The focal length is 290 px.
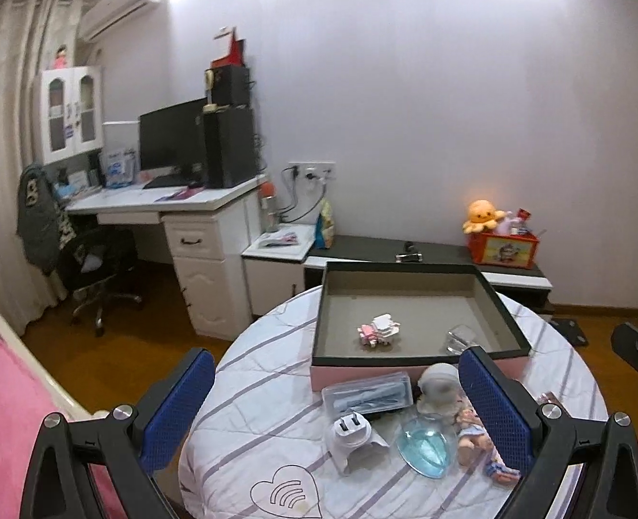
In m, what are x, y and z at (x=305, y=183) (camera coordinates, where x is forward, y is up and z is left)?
(1.506, 0.394, 0.072)

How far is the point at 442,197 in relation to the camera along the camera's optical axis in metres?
1.374

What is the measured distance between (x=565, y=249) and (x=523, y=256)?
1.531 ft

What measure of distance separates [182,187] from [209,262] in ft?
1.558

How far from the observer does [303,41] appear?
46.78 inches

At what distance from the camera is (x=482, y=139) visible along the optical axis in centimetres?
119.7

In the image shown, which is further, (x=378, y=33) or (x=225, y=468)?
(x=378, y=33)

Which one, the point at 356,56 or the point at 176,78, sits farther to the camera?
the point at 176,78

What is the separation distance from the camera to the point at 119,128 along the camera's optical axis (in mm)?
1652

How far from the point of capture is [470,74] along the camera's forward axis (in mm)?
1071

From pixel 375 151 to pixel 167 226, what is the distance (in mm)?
1038

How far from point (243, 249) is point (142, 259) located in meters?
1.314

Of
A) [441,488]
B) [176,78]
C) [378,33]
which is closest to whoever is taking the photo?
[441,488]

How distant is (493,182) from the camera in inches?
49.96

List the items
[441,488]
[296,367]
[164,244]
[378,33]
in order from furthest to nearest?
[164,244]
[378,33]
[296,367]
[441,488]

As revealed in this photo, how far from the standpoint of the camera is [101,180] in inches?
71.46

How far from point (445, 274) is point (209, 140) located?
113.3cm

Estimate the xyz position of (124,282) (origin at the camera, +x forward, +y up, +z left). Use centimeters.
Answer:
(172.6, -15.7, 136.4)

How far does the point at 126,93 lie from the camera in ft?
4.946

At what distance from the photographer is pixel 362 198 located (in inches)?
58.38

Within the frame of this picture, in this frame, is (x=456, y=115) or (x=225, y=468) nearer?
(x=225, y=468)

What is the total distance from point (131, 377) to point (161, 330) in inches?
14.69

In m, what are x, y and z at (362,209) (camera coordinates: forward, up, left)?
(1.506, 0.259, -0.224)
